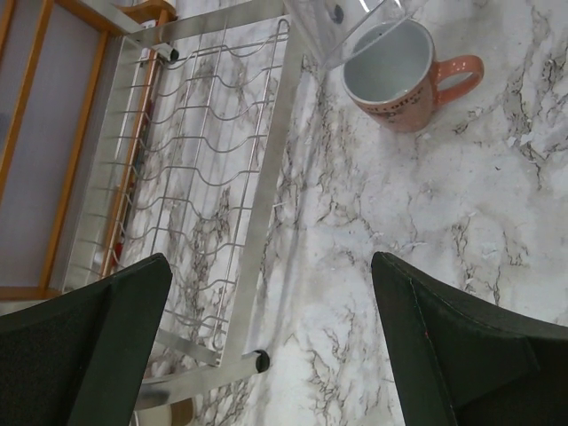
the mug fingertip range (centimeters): 19
